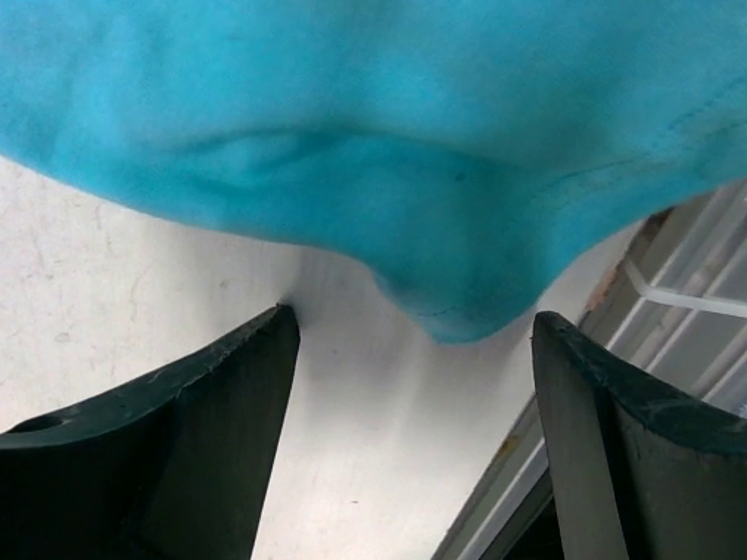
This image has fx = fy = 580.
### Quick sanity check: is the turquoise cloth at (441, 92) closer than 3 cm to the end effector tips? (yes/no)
no

